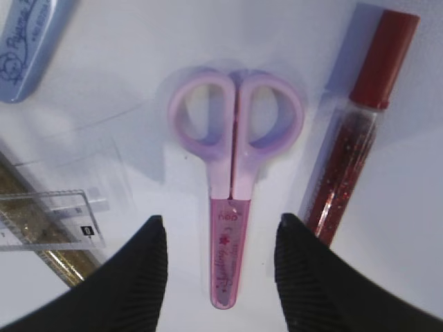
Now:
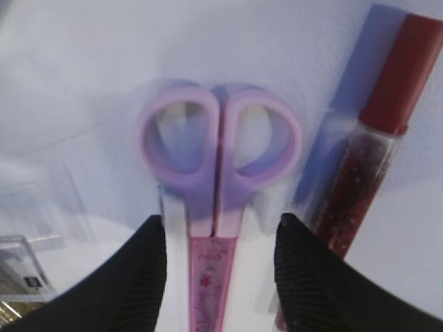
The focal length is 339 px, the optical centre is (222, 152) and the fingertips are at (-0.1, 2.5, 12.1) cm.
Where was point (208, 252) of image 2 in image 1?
[226, 213]
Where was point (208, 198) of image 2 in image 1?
[226, 166]
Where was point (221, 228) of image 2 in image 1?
[237, 192]
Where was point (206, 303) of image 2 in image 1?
[224, 261]
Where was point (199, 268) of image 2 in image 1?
[218, 227]
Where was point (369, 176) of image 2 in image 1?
[358, 145]
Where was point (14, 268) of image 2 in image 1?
[73, 218]
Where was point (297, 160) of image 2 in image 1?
[298, 134]
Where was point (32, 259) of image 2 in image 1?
[89, 210]
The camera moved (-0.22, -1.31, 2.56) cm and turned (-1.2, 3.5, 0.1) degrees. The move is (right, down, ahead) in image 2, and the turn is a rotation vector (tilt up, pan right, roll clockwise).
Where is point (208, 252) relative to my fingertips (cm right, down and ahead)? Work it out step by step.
In image 1: (226, 213)
Lens distortion: small
Without the rotation = (226, 213) rotated by (1.2, -3.5, -0.1) degrees = (205, 206)
Parallax in y = 206 - 252 = -46 px
Pixels from centre = 206 - 152 = 54 px
Depth = (focal length × move down - pixels from centre × move ahead) / parallax = (339 × (-1.31) - 54 × 2.56) / (-46) = (-444.09 - 138.24) / (-46) = -582.33 / (-46) = 12.7 cm
Right of the camera = (x - centre x) × depth / focal length = (208 - 222) × 12.7 / 339 = -0.5 cm
Down from the camera = (y - centre y) × depth / focal length = (252 - 152) × 12.7 / 339 = 3.7 cm
From the fingertips = (right, down, depth) - fingertips = (-0.5, 3.7, 12.7) - (-0.1, 2.5, 12.1) = (-0.4, 1.2, 0.6) cm
Would the fingertips close on that exact spot? maybe
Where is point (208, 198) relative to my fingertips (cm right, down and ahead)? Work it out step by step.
In image 1: (226, 166)
Lens distortion: small
Without the rotation = (226, 166) rotated by (1.2, -3.5, -0.1) degrees = (205, 159)
Parallax in y = 159 - 198 = -39 px
Pixels from centre = 159 - 152 = 7 px
Depth = (focal length × move down - pixels from centre × move ahead) / parallax = (339 × (-1.31) - 7 × 2.56) / (-39) = (-444.09 - 17.92) / (-39) = -462.01 / (-39) = 11.8 cm
Right of the camera = (x - centre x) × depth / focal length = (208 - 222) × 11.8 / 339 = -0.5 cm
Down from the camera = (y - centre y) × depth / focal length = (198 - 152) × 11.8 / 339 = 1.6 cm
From the fingertips = (right, down, depth) - fingertips = (-0.5, 1.6, 11.8) - (-0.1, 2.5, 12.1) = (-0.4, -0.9, -0.3) cm
Would the fingertips close on that exact spot? yes
